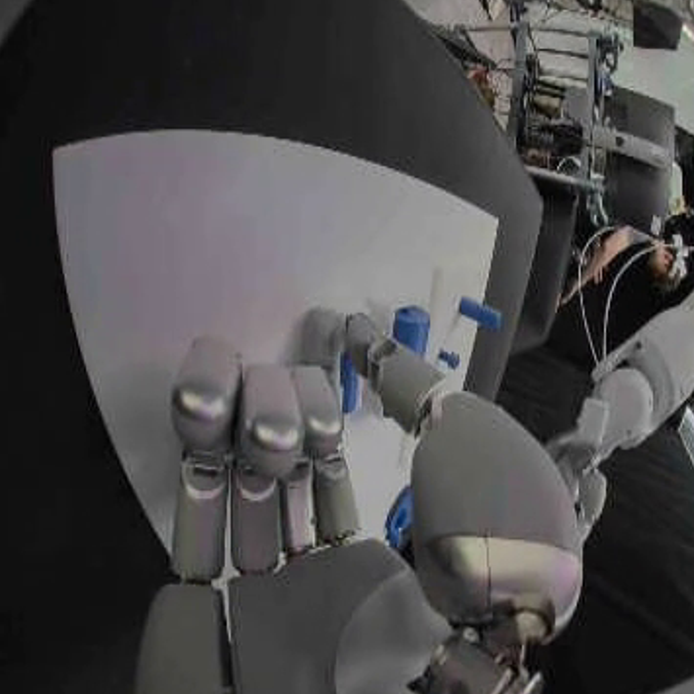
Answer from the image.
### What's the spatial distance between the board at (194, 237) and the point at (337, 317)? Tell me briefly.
I get 0.086 m.

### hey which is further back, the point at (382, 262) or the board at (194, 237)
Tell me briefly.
The point at (382, 262), by depth.

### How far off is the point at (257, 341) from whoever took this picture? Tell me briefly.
It's 0.121 m away.

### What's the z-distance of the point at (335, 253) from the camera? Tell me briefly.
Close to 0.140 m.

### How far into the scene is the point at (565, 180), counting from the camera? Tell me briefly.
I'd estimate 0.795 m.

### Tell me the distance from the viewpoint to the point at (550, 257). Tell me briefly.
1.054 m, roughly.

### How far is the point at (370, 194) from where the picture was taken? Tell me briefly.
I'd estimate 0.146 m.

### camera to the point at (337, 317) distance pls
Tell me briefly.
Maybe 0.154 m.

